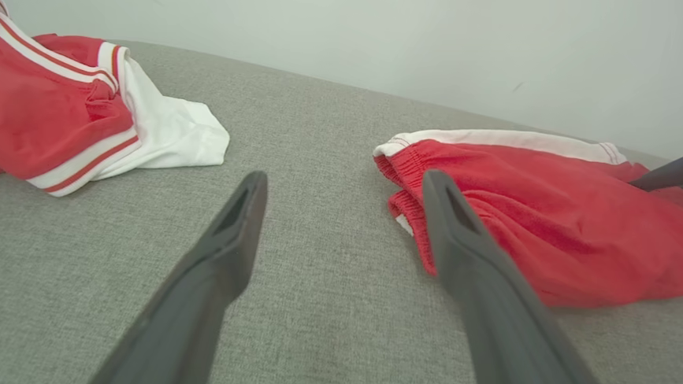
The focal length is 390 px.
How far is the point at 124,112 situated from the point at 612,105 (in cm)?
69.6

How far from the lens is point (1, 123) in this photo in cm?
20.4

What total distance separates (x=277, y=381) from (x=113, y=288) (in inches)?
3.71

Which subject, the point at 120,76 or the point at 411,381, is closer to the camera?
the point at 411,381

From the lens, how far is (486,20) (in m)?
0.551

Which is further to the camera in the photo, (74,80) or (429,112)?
(429,112)

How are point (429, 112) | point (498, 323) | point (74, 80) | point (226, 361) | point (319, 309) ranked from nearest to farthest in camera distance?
point (498, 323)
point (226, 361)
point (319, 309)
point (74, 80)
point (429, 112)

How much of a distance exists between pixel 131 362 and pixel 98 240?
0.594ft

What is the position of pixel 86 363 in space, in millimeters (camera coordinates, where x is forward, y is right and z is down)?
(168, -112, 76)

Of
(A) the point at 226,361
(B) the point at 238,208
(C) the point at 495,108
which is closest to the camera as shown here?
(B) the point at 238,208

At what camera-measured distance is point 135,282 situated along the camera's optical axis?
0.196 meters

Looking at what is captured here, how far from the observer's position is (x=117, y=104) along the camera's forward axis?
0.812 ft

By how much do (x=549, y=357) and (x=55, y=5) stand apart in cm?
77.6

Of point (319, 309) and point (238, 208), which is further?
point (319, 309)

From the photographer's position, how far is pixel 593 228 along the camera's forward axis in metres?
0.239

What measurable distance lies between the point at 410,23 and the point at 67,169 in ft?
1.616

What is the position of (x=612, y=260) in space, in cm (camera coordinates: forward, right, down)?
(22.7, 16.1, 4.1)

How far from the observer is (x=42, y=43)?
0.920ft

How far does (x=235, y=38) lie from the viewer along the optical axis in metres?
0.589

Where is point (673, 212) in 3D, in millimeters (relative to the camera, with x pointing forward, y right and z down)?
(275, 244, 15)

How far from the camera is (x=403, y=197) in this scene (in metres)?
0.251

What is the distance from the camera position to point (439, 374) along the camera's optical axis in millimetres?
191

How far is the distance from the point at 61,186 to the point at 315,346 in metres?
0.171
